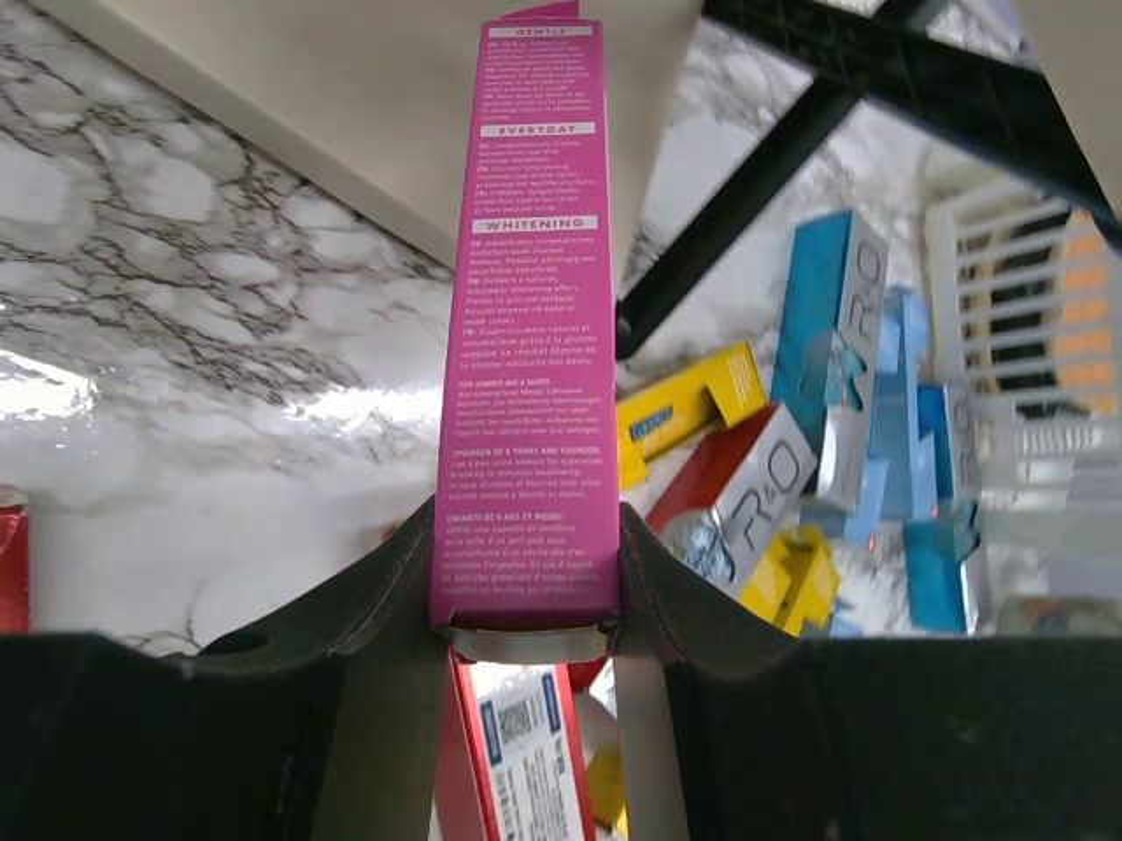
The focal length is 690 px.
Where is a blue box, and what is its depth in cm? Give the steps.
Location: (838, 261)
Opposite edges: (777, 353), (875, 364)
Size in pixels = sqrt((875 - 777)^2 + (364 - 353)^2) = 99 px
Actual size ≈ 6.1 cm
Distance = focal length * actual size / size in pixels = 690 * 6.1 / 99 = 42.5 cm
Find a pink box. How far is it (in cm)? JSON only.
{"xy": [528, 486], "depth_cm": 11.9}
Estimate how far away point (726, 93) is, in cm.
41.6
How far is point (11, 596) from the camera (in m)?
0.16
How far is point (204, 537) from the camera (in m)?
0.23
